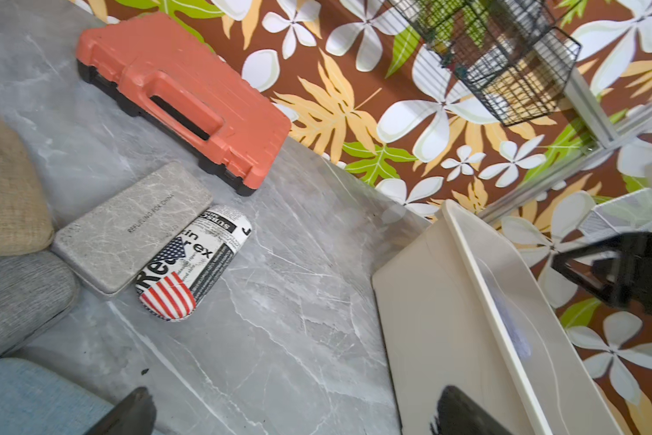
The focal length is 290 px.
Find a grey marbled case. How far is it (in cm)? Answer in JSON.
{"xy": [109, 243], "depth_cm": 26.6}
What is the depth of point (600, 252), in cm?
29.1
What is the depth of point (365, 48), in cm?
53.3
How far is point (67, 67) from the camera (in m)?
0.375
